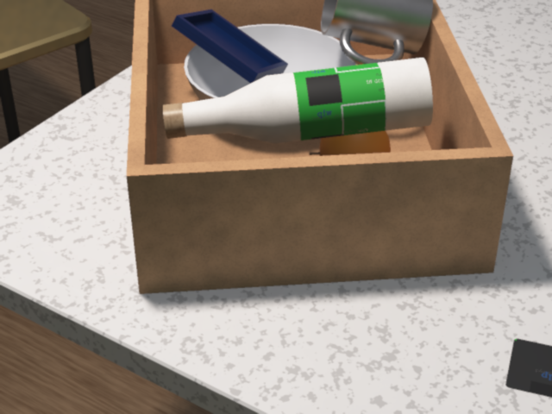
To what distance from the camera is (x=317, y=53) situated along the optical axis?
108.2 centimetres

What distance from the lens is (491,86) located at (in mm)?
1103

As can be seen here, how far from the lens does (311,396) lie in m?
0.74

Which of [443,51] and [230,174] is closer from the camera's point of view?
[230,174]

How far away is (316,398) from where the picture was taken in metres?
0.74

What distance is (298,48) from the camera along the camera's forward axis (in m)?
1.09

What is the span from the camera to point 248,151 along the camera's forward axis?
0.99 metres

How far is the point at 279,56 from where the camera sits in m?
1.10

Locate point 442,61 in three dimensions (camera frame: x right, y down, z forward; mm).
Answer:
(155, -136, 935)

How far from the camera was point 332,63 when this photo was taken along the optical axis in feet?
3.50

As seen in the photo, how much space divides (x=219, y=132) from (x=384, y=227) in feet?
0.56

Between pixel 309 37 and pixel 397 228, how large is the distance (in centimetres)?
34.4

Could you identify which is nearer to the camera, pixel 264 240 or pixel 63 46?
pixel 264 240

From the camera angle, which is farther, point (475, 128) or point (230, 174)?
point (475, 128)

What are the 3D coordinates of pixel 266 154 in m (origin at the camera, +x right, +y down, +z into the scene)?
(-0.009, -0.052, 0.990)

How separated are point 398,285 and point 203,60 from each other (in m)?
0.36

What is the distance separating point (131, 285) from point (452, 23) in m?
0.59
